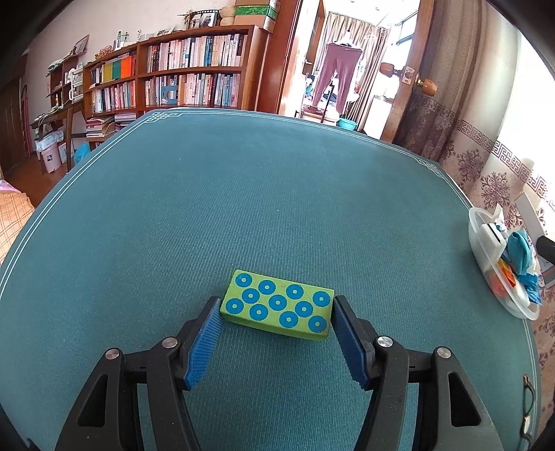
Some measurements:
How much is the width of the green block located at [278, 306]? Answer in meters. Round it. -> 0.03 meters
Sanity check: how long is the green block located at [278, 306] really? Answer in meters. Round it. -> 0.06 meters
